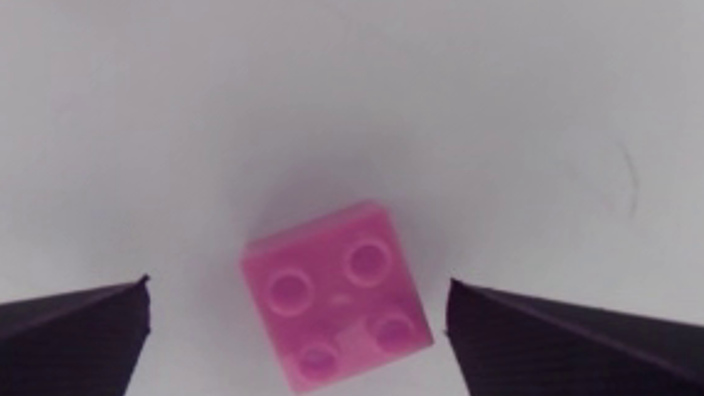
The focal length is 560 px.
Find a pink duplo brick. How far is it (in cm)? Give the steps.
Position in the image: (338, 301)
Endpoints: (265, 323), (410, 269)
Size in the image = sqrt((410 - 265)^2 + (323 - 269)^2) = 155 px
True size ≈ 3.1 cm
Distance from the camera = focal length * true size / size in the image = 560 * 3.1 / 155 = 11.2 cm
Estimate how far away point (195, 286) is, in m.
0.126
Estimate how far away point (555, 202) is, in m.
0.130
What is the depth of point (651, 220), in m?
0.132
